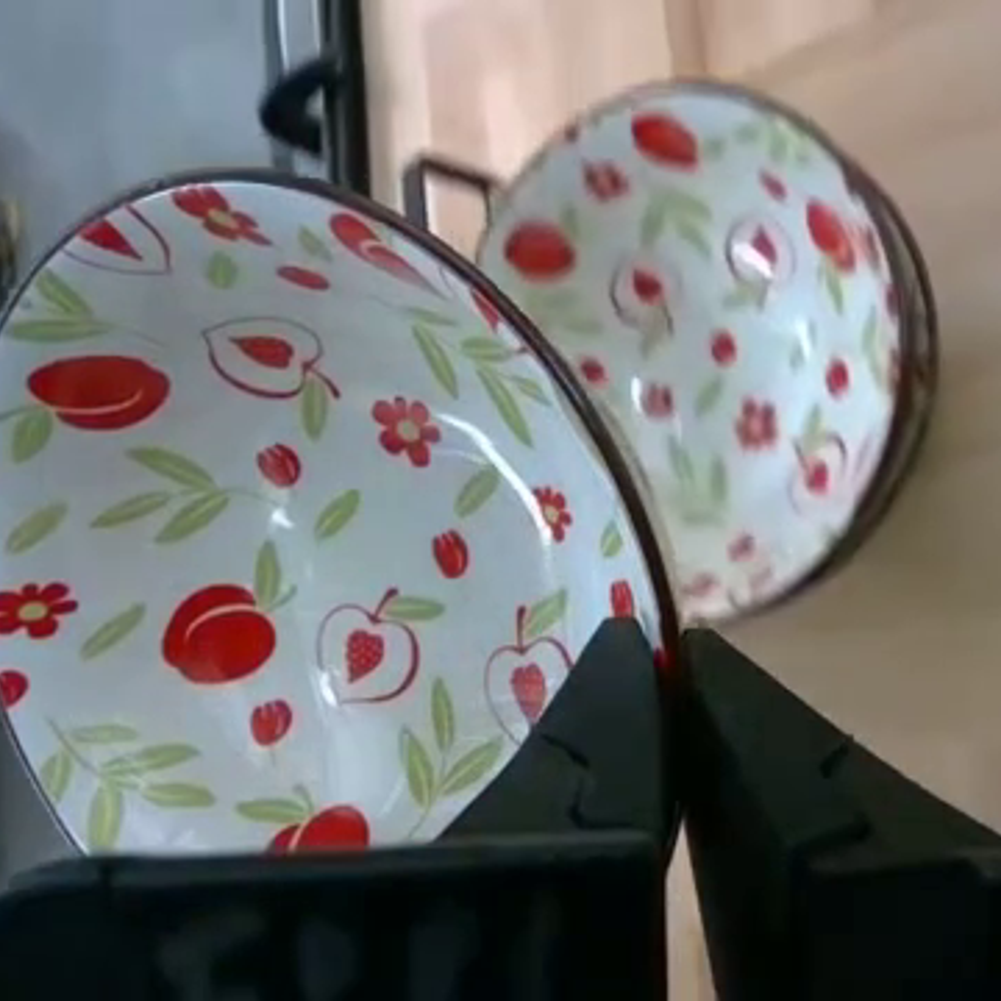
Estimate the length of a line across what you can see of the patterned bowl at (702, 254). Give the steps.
Actual span ≈ 12.6 cm
Edge pixels: (608, 103), (861, 532)
Span in pixels = sqrt((861 - 608)^2 + (532 - 103)^2) = 498 px
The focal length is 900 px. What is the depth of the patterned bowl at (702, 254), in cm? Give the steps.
Depth = focal length * actual span / span in pixels = 900 * 12.6 / 498 = 22.8 cm
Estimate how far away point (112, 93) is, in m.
2.321
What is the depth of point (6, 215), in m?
2.638
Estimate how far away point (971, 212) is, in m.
0.254
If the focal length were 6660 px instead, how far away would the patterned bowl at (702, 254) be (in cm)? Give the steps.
Depth = focal length * actual span / span in pixels = 6660 * 12.6 / 498 = 168.5 cm
